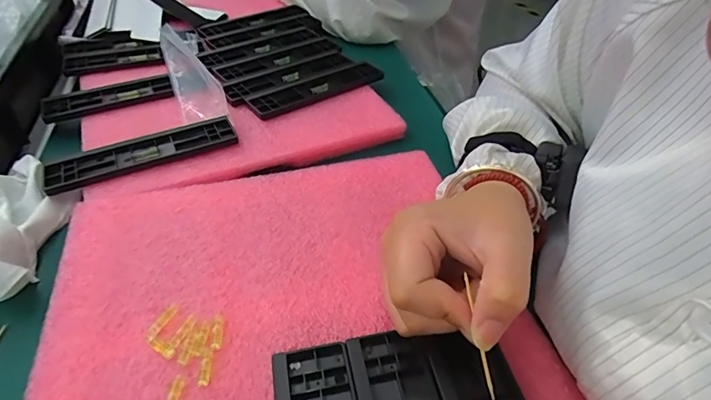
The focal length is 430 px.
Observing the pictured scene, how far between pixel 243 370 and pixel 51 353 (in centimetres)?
11.4

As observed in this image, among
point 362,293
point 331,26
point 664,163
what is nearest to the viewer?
point 664,163

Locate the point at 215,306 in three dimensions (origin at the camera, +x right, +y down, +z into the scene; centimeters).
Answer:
(-9.0, 6.9, 28.0)

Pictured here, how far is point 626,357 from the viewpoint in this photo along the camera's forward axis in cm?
20.1

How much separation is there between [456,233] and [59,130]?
17.19 inches

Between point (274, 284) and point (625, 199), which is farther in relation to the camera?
point (274, 284)

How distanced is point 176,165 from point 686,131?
36.5 centimetres

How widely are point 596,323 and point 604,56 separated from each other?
161 millimetres

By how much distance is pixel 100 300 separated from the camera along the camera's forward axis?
28.1cm

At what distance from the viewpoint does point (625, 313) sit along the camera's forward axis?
0.205 metres

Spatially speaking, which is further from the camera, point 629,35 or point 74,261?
point 74,261

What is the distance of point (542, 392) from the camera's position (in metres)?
0.243

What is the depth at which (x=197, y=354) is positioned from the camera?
0.252 metres

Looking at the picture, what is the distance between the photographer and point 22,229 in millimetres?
324

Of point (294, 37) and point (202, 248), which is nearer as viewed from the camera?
point (202, 248)

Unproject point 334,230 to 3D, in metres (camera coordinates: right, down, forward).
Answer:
(-0.016, 0.023, 0.332)

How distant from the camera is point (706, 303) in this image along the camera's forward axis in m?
0.175

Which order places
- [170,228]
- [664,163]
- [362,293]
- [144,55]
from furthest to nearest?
[144,55] → [170,228] → [362,293] → [664,163]

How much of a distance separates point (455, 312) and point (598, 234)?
88 mm

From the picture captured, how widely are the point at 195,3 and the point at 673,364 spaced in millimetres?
720

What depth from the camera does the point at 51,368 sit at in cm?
24.8

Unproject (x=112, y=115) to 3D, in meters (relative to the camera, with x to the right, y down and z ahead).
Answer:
(-0.250, -0.087, 0.447)

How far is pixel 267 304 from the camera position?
28.2 cm
